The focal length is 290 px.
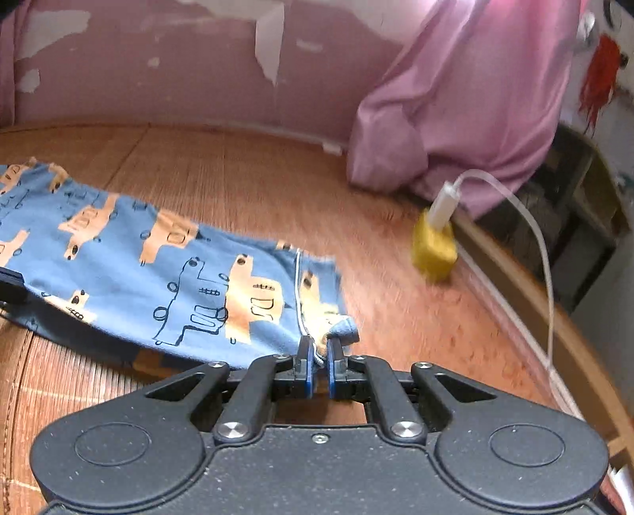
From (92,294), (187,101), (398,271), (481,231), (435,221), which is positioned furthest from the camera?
(187,101)

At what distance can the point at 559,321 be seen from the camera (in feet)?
0.967

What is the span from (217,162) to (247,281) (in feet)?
0.891

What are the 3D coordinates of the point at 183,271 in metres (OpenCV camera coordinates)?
(-0.106, -0.002, 0.208)

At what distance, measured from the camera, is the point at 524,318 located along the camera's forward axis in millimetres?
338

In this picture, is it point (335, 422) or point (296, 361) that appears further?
point (335, 422)

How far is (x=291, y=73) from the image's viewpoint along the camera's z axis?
53.2 centimetres

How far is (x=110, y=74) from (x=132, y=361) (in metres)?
0.634

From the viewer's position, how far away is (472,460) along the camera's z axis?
4.5 centimetres

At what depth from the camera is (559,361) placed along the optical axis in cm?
27.5

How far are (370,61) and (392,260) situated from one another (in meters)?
0.519

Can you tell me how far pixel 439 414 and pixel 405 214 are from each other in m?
0.450

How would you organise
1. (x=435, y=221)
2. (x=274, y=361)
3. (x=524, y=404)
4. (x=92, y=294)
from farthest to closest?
1. (x=435, y=221)
2. (x=92, y=294)
3. (x=274, y=361)
4. (x=524, y=404)

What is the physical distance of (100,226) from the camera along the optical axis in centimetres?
21.4

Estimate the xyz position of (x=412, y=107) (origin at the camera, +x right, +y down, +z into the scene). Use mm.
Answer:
(168, -312, 472)

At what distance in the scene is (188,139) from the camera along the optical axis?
44.2 centimetres

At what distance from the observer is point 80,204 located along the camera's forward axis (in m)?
0.222

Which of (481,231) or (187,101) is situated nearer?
(481,231)

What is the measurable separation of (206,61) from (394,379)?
0.662 meters

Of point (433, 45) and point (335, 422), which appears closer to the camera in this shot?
point (335, 422)

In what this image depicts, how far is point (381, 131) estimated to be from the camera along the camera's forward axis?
46.4 cm

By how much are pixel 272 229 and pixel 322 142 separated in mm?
408

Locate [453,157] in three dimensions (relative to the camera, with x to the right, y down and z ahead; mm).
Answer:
(250, -224, 494)
